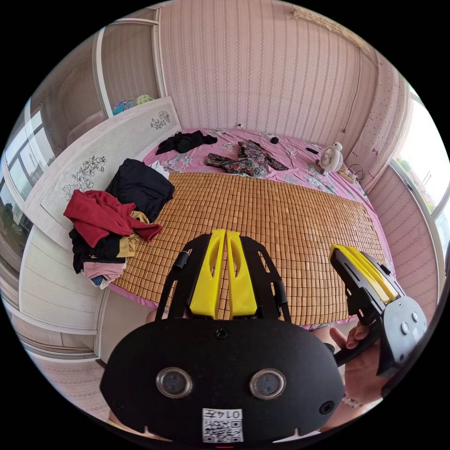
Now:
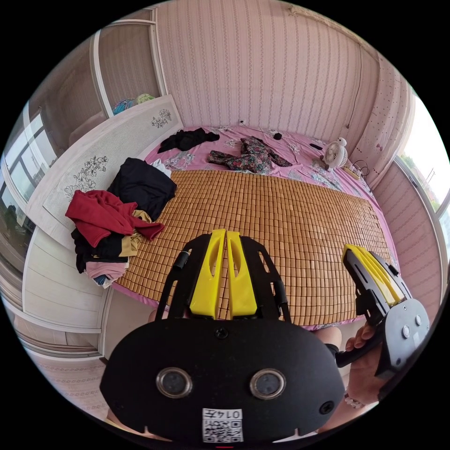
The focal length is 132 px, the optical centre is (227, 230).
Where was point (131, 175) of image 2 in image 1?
[130, 176]
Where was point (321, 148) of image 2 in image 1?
[317, 153]
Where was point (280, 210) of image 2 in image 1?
[276, 213]
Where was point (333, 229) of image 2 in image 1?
[328, 231]
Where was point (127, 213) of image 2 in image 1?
[125, 214]
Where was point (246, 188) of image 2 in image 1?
[243, 191]
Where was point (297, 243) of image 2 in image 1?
[292, 244]
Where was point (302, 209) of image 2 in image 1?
[297, 212]
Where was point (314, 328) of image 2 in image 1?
[310, 328]
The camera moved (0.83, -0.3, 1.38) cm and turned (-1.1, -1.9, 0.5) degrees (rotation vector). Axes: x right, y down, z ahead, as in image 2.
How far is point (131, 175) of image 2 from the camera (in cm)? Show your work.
Match in image 1: (130, 176)
Lens distortion: too large to triangulate
Estimated depth ~ 63.9 cm
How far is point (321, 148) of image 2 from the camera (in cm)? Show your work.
Match in image 1: (317, 153)
Lens distortion: too large to triangulate
Estimated depth ~ 122.2 cm
